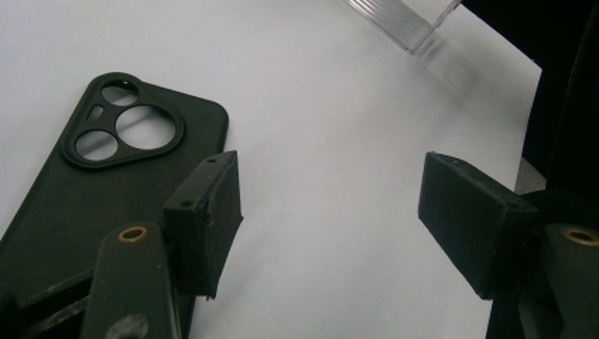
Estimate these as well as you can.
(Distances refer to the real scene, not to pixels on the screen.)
What is the distance between the point at (197,45) and the point at (96,177), measured point to point? 126 millimeters
Which is closer: the point at (404,37), the black phone case @ (106,184)? the black phone case @ (106,184)
Give me the depth of the point at (197,45). 223 millimeters
